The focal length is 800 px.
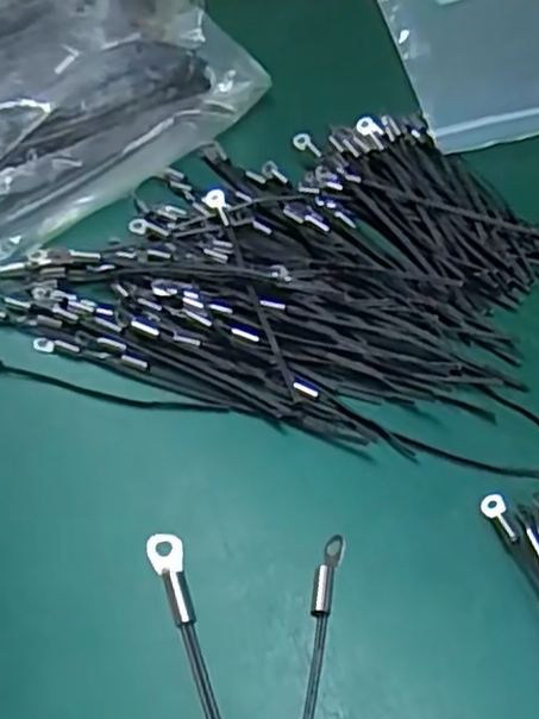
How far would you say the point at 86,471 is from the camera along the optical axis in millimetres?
323

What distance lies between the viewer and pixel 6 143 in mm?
397

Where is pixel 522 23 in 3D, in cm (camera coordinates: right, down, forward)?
(14.5, -19.1, 46.4)

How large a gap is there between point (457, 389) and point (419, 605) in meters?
0.089

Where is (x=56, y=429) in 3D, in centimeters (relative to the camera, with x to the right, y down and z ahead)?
(-8.6, 2.9, 33.6)

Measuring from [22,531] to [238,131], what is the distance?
0.241 m

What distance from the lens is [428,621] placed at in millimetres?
265

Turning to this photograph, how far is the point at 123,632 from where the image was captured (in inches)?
11.15

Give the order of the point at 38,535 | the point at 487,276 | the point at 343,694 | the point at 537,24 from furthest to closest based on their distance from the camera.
the point at 537,24 > the point at 487,276 > the point at 38,535 > the point at 343,694

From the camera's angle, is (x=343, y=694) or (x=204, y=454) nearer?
(x=343, y=694)

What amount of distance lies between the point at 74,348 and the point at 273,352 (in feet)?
0.288

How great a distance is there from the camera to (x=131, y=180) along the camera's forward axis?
0.420 metres

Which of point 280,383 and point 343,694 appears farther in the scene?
point 280,383

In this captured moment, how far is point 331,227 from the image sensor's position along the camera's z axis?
14.95 inches

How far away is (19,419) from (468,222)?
0.697 ft

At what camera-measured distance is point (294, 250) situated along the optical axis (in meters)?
0.369

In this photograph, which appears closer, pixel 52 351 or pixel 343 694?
pixel 343 694

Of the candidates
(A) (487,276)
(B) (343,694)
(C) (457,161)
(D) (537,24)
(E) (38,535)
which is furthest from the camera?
(D) (537,24)

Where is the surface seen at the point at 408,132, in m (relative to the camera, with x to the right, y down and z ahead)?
(0.070, -0.113, 0.409)

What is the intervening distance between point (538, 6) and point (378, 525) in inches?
13.44

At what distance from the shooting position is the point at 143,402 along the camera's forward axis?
1.101ft

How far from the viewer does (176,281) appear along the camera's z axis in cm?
36.7

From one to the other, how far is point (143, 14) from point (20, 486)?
0.248 meters
